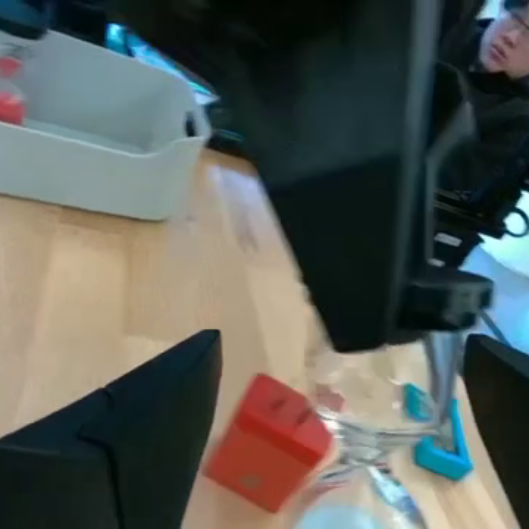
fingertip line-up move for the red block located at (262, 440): 26 millimeters left, then 90 millimeters down
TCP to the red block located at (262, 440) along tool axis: 78 millimeters
